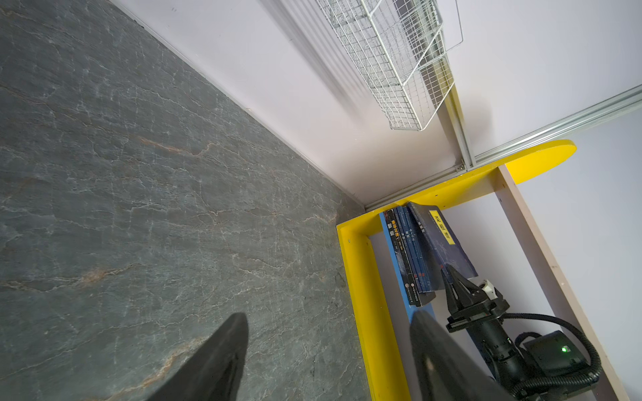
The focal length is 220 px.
Input: The spot at pixel x=580, y=93 and the spot at pixel x=532, y=142: which one is nearer to the camera?
a. the spot at pixel x=532, y=142 b. the spot at pixel x=580, y=93
Output: b
Input: For this image, is the camera closer to the spot at pixel x=206, y=57 or not, when compared with the spot at pixel x=102, y=25?
a. Yes b. No
Output: b
Input: How much distance separates the camera from the spot at pixel x=584, y=228?
a. 29.4 cm b. 56.5 cm
Output: b
Input: Distance of the spot at pixel x=92, y=369 from the lens?
a. 12.5 cm b. 7.9 cm c. 20.0 cm
Output: c
Input: How far is the spot at pixel x=347, y=168 from where the picture was taken?
a. 74.2 cm b. 124.5 cm c. 44.2 cm
Output: a
Input: Please compute the straight-line distance between the spot at pixel x=580, y=93 and the spot at pixel x=206, y=57.
a. 89.6 cm b. 342.8 cm c. 175.3 cm
Output: a
